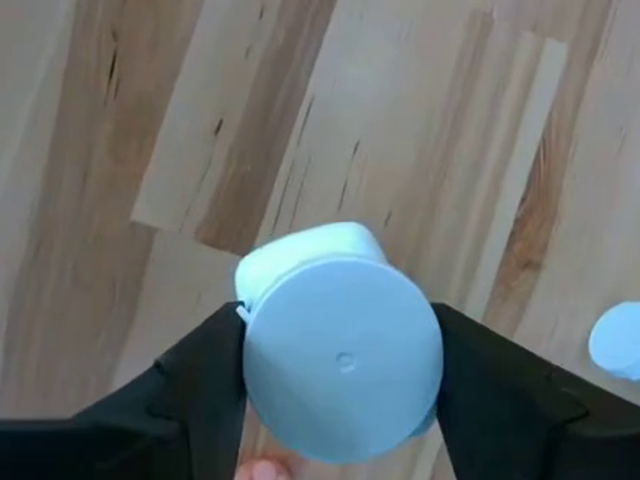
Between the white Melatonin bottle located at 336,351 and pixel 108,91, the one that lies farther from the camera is pixel 108,91.
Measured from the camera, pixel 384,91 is 18 cm away.
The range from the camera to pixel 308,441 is 9 cm.
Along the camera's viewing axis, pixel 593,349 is 18 cm out.
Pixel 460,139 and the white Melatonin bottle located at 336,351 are 12 cm apart.
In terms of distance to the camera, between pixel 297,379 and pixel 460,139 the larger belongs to pixel 460,139.
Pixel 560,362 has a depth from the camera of 18 cm.
